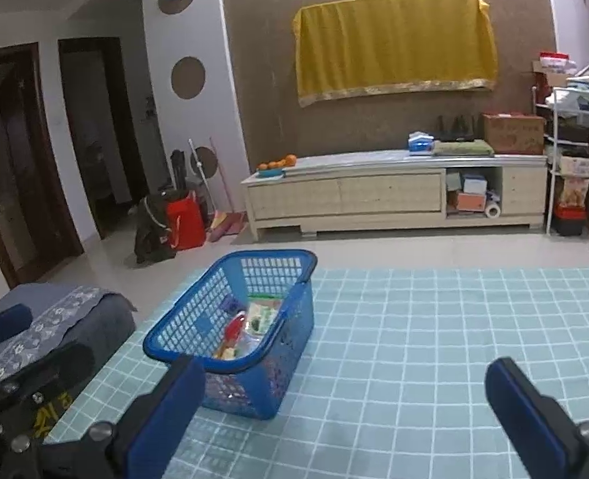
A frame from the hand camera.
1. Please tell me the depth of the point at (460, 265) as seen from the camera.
1.40 m
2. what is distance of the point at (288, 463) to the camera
0.33 m
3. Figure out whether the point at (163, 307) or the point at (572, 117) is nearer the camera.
the point at (163, 307)
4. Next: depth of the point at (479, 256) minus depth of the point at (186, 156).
-0.91 m
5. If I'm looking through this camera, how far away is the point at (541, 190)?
1.43 m
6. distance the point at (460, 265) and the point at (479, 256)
0.12 m
